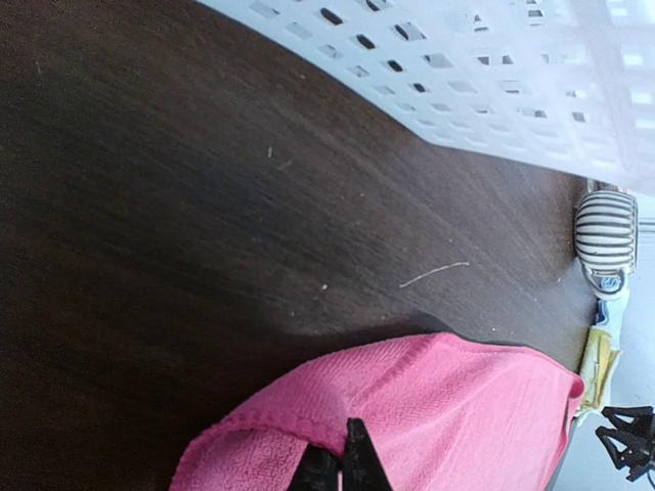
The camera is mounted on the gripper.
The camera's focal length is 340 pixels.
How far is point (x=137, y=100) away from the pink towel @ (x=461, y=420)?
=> The direct distance between point (x=137, y=100) and the pink towel @ (x=461, y=420) works out to 20.6cm.
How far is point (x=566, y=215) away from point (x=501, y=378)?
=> The direct distance between point (x=566, y=215) and point (x=501, y=378) works out to 21.1cm.
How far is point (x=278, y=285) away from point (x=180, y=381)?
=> The direct distance between point (x=278, y=285) and point (x=180, y=381) works out to 3.9cm.
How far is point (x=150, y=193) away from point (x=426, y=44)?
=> The direct distance between point (x=150, y=193) and point (x=426, y=44) works out to 7.4cm.
